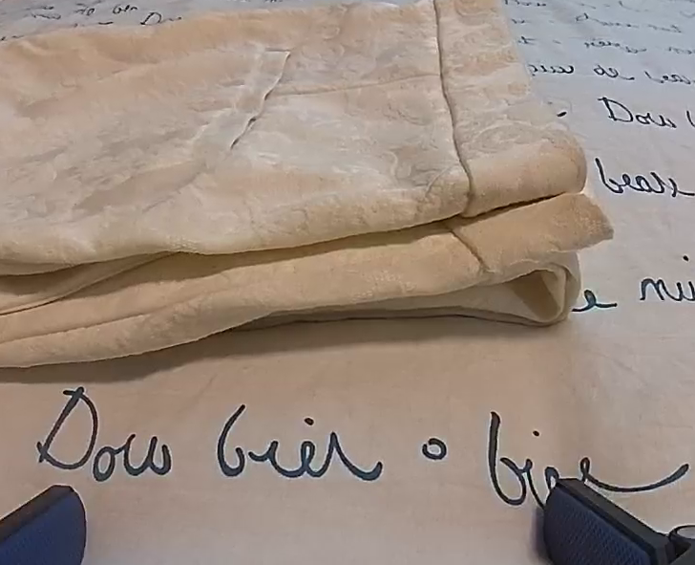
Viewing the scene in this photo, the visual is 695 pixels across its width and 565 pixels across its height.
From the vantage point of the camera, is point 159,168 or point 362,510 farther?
point 159,168

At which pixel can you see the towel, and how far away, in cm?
(173, 164), 20.9 cm

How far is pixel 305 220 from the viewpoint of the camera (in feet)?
0.592

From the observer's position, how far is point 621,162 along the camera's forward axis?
0.906 feet

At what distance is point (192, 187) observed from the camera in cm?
19.0

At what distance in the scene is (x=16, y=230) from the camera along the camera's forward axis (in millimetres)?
174

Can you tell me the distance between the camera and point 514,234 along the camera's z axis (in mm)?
178

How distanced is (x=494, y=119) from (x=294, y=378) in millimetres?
98

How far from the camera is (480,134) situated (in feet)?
0.663

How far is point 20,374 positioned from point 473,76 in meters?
0.182

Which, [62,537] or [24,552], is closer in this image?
[24,552]

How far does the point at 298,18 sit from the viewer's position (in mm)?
325

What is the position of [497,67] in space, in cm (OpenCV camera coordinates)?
(5.5, -7.9, 25.3)

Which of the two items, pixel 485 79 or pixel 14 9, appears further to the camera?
pixel 14 9

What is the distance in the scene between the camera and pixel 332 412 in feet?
0.540

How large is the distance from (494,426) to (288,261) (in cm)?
6.5

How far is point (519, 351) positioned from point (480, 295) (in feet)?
0.058

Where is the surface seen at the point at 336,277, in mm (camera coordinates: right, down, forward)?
(-3, -1, 178)
